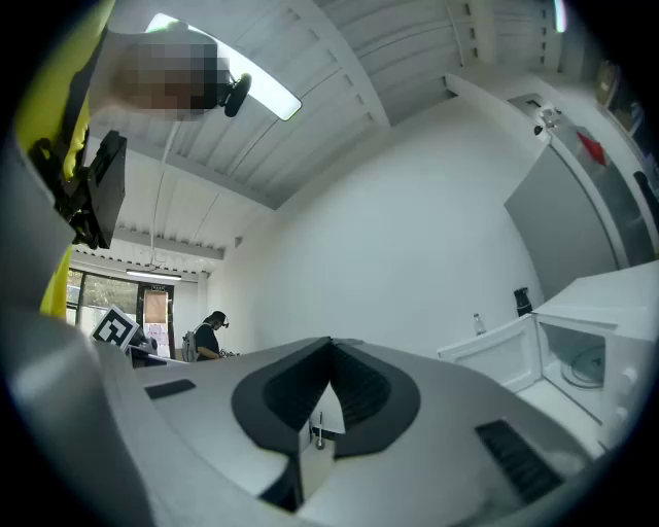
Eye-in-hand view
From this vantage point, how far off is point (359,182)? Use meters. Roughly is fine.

Point (359,182) sits about 1.36 meters away.

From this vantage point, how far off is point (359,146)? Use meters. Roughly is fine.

Point (359,146) sits about 1.44 meters away.

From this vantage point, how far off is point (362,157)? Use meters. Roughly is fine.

Point (362,157) sits about 1.39 meters away.

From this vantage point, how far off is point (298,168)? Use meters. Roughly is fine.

Point (298,168) sits about 1.69 meters away.

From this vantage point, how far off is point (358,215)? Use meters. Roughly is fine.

Point (358,215) sits about 1.31 meters away.

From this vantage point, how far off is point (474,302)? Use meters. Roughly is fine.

Point (474,302) sits about 0.73 meters away.

